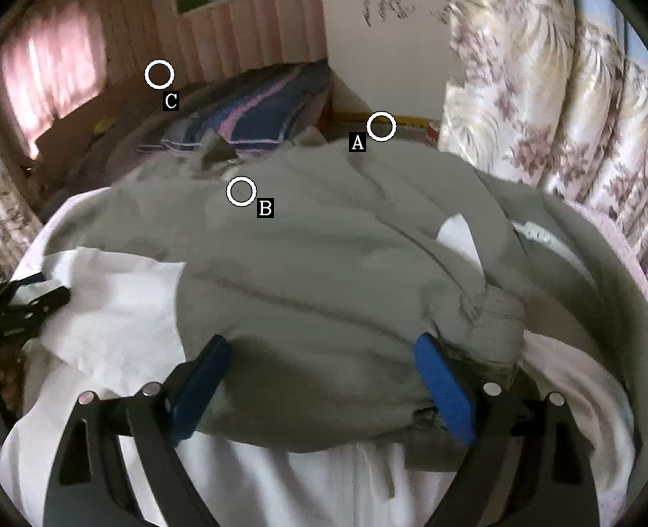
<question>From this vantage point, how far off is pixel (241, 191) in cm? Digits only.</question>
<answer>17.4</answer>
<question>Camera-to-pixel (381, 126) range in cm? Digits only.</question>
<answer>202.3</answer>
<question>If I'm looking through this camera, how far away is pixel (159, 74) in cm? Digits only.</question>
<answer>213.0</answer>
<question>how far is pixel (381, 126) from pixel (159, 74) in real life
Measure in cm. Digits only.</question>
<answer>287.3</answer>
